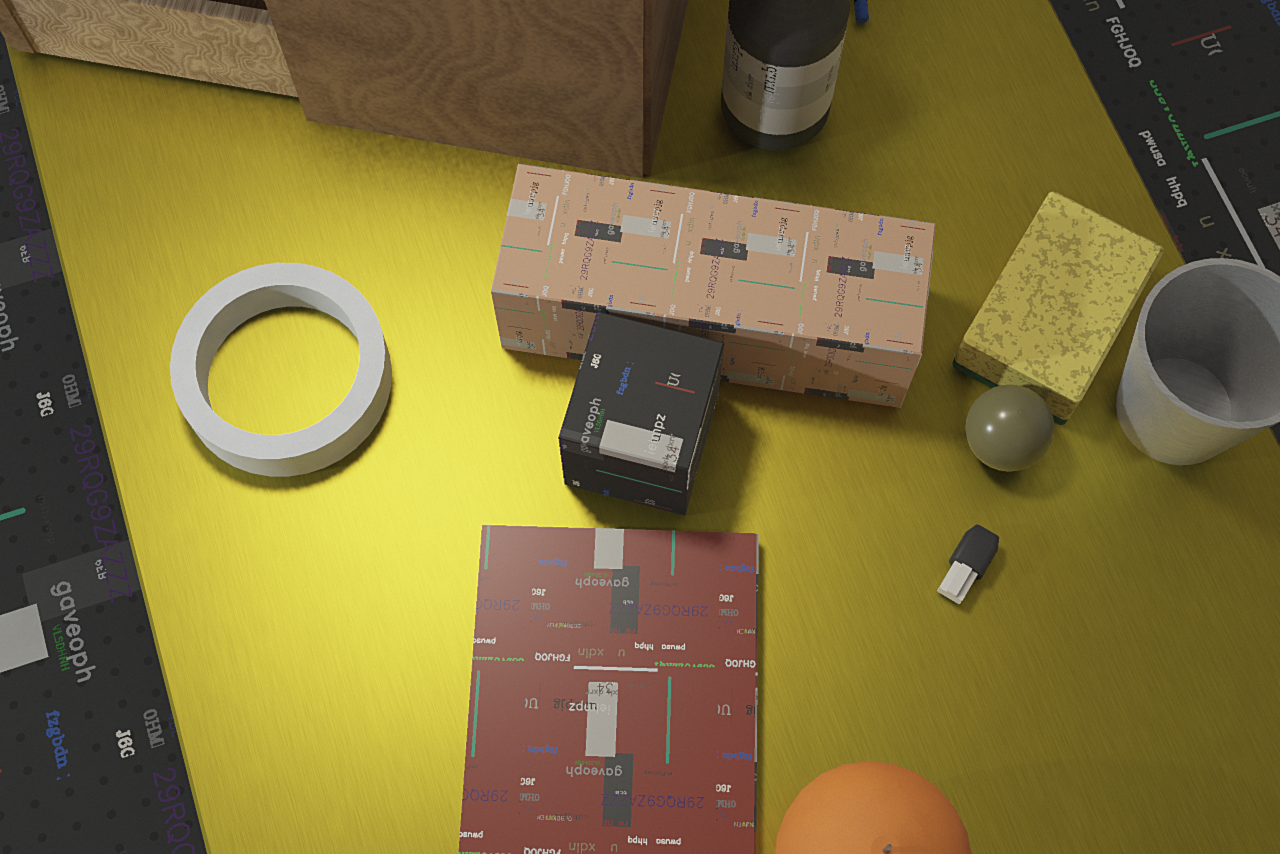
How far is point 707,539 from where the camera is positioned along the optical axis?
29.54 inches

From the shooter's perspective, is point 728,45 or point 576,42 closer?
point 576,42

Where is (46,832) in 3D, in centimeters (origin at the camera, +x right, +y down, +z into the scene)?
(-54.6, 37.3, 152.5)

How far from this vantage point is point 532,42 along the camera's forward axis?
0.736 meters

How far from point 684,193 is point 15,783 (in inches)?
42.63

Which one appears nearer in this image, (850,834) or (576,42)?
(850,834)

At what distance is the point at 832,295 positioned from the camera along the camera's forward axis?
73.6 centimetres

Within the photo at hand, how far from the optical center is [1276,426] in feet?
5.481

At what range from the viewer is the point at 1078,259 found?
0.777 m

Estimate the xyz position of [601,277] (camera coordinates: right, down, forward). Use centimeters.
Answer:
(-1.7, -6.7, 73.9)

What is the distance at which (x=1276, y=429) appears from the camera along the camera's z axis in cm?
167.0

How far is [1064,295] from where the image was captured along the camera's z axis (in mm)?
771

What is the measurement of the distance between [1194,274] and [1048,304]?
0.068 m

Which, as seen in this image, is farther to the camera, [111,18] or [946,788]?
[111,18]

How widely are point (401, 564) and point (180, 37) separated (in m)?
0.283

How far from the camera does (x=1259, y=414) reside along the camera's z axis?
746 mm

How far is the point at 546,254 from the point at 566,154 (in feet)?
0.324
